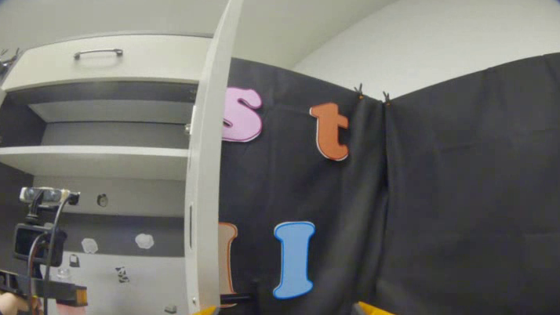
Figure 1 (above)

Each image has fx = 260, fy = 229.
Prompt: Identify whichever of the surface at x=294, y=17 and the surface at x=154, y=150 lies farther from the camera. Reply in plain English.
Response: Farther: the surface at x=294, y=17

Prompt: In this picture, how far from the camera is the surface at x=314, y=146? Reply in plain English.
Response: Its depth is about 0.903 metres.

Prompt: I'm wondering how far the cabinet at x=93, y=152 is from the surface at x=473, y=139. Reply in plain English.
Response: Around 0.992 metres.

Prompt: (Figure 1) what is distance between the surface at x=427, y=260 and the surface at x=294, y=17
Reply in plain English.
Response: My estimate is 2.245 metres.

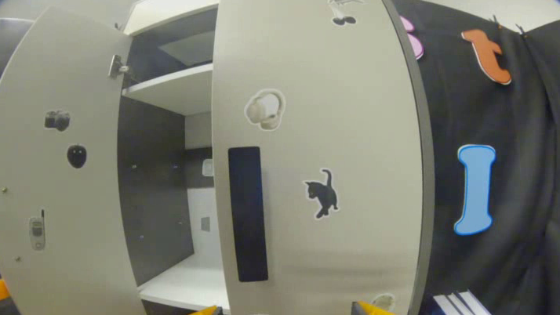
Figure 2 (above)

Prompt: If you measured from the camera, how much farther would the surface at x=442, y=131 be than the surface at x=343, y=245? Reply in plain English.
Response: 0.337 metres behind.

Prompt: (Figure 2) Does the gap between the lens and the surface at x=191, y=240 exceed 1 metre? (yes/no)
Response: No.

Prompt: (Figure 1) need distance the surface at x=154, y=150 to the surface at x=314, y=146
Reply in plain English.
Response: Best guess: 0.624 metres.

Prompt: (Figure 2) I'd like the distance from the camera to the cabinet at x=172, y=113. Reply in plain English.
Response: It's about 0.560 metres away.

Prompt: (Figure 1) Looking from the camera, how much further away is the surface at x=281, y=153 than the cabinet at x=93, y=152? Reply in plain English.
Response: 0.532 metres.

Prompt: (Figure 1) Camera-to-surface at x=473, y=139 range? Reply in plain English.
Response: Roughly 0.653 metres from the viewpoint.

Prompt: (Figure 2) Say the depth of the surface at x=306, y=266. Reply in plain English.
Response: Estimated at 0.273 metres.

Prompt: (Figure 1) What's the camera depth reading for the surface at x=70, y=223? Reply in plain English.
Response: The camera is 0.449 metres from the surface at x=70, y=223.

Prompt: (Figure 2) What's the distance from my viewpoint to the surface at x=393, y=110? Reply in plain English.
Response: Estimated at 0.291 metres.

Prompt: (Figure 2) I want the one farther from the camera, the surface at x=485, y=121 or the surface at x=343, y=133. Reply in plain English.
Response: The farther one is the surface at x=485, y=121.

